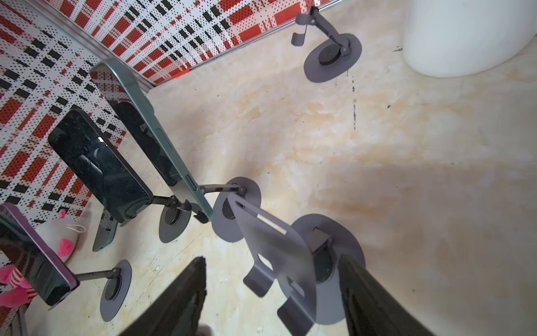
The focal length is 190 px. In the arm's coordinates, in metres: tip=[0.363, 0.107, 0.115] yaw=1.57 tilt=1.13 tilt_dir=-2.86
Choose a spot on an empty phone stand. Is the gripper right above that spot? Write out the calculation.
Empty phone stand: pixel (279, 252)
Going straight down, the gripper lands at: (291, 275)
Gap right in the image ~ -0.001 m
Gap up in the image ~ 0.010 m
Image right, in the arm's axes = (cos(yaw), sin(yaw)) = (cos(1.57), sin(1.57)) = (0.001, 1.000)
Image up, in the arm's axes = (-sin(yaw), cos(yaw)) = (-1.000, 0.001)
Move = gap right * image right + gap up * image up = -0.001 * (0.001, 1.000) + 0.010 * (-1.000, 0.001) = (-0.010, -0.001) m
New position = tip + move = (0.363, 0.107) + (-0.010, -0.001) = (0.353, 0.106) m
Distance to move = sqrt((-0.010)**2 + (-0.001)**2) = 0.010 m
Lined up (within 0.02 m)? 0.010 < 0.02, so yes
